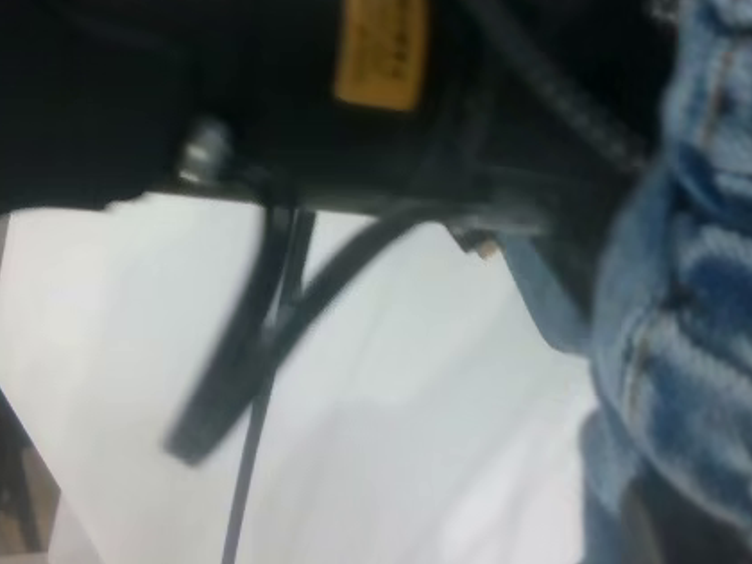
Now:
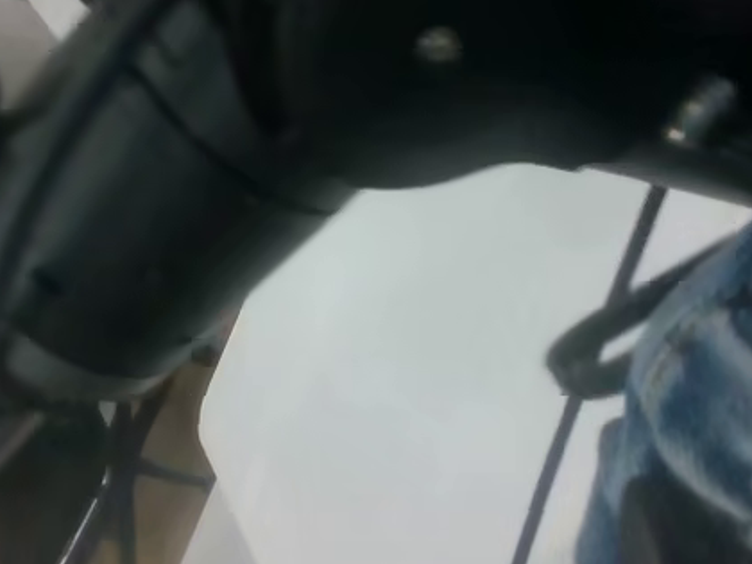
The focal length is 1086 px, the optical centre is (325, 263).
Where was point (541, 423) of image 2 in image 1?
[239, 271]
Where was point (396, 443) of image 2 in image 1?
[140, 324]
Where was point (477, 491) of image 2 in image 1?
[202, 347]
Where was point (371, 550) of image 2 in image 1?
[133, 426]
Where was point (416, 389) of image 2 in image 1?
[148, 270]
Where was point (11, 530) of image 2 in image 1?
out of view
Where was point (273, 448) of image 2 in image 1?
[50, 359]
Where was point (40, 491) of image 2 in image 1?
out of view
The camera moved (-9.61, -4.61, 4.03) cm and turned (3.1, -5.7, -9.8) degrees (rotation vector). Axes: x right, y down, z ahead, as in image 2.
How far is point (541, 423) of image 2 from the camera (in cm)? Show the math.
Match in image 1: (239, 271)
Lens distortion: small
With the camera's turn undone = (239, 271) rotated by (-3.1, 5.7, 9.8) degrees = (342, 324)
Disparity in x = 342 − 541 = -199 px
Pixels from centre = 342 − 325 = 17 px
Depth = (focal length × move right − pixels from centre × move ahead) / disparity = (1086 × (-9.61) − 17 × 4.03) / (-199) = (-10436.46 − 68.51) / (-199) = -10504.97 / (-199) = 52.8 cm
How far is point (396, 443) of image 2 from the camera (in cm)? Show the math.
Match in image 1: (140, 324)
Lens distortion: small
With the camera's turn undone = (140, 324) rotated by (-3.1, 5.7, 9.8) degrees = (236, 359)
Disparity in x = 236 − 396 = -160 px
Pixels from centre = 236 − 325 = -89 px
Depth = (focal length × move right − pixels from centre × move ahead) / disparity = (1086 × (-9.61) − (-89) × 4.03) / (-160) = (-10436.46 − (-358.67)) / (-160) = -10077.79 / (-160) = 63.0 cm
